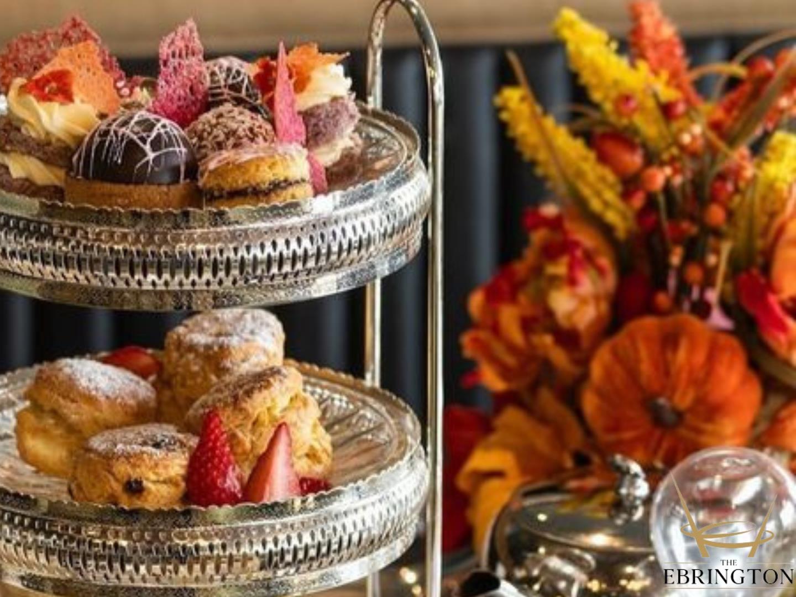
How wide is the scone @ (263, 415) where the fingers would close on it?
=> 0.2 feet.
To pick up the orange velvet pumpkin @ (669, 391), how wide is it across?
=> 0.3 feet.
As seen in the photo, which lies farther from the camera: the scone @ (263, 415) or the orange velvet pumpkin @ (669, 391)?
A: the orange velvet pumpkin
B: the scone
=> A: the orange velvet pumpkin
